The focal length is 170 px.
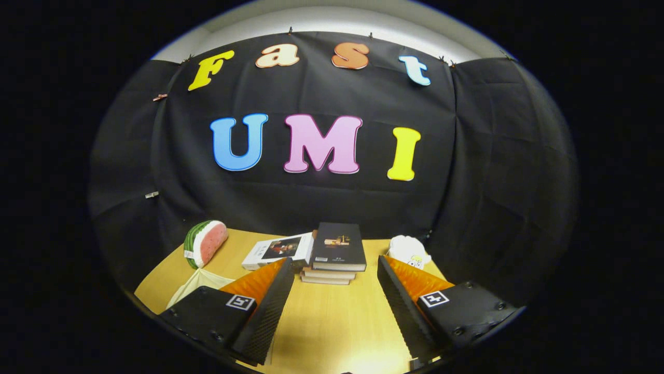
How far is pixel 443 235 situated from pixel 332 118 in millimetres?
1010

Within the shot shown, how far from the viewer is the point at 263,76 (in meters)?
0.585

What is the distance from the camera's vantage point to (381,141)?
0.786 meters

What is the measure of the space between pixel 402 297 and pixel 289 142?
789 millimetres

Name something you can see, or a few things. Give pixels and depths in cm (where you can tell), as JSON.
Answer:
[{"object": "white plush toy", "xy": [408, 251], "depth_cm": 53.4}, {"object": "watermelon-slice toy", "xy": [205, 243], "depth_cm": 48.0}, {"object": "white book", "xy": [280, 250], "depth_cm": 53.9}, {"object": "light wooden table", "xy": [332, 322]}]

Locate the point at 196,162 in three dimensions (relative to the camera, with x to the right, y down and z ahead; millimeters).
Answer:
(-755, -190, 670)

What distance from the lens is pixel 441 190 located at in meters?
0.931

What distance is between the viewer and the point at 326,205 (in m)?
0.869

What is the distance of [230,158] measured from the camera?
716 millimetres

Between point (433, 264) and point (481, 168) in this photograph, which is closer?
point (433, 264)

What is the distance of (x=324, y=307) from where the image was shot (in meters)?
0.394

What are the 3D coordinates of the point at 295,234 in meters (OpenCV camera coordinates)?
(-0.229, 0.260, 0.903)

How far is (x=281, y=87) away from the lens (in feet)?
2.060

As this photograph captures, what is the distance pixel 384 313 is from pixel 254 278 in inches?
18.59

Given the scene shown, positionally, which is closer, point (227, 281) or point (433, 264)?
point (227, 281)

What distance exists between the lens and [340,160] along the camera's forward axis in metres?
0.800

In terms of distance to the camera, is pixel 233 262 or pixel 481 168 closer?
pixel 233 262

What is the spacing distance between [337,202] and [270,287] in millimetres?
781
